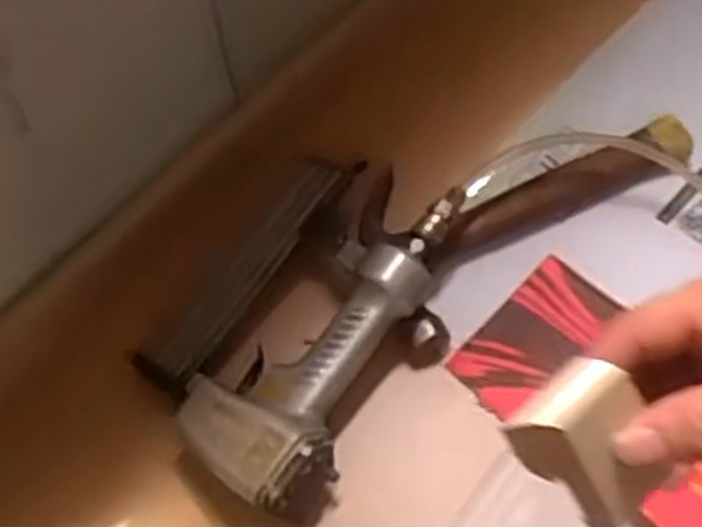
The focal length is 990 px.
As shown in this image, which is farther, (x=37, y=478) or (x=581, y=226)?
(x=581, y=226)

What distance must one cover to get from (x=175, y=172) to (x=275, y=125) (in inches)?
4.04

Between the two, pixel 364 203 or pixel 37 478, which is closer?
pixel 37 478

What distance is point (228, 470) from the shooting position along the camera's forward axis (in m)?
0.66

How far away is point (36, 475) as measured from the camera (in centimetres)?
71.5

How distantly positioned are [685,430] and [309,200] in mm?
450

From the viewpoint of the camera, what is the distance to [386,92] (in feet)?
2.72

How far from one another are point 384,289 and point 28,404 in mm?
267

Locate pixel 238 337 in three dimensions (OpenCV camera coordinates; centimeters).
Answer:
(-8.6, 5.6, 76.5)

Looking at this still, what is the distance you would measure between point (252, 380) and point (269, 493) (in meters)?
0.10

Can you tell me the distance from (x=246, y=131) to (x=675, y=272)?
0.36m

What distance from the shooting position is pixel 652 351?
388 mm

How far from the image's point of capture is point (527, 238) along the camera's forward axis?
2.577ft

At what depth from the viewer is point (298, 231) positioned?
0.76m

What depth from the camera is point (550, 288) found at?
0.77 metres

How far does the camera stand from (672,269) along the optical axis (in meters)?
0.78

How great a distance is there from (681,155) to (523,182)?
5.22 inches

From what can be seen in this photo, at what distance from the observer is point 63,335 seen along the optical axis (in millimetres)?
730

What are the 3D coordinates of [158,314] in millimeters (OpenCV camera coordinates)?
(-143, 38, 751)

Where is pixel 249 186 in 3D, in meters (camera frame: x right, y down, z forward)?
(-0.081, -0.062, 0.800)
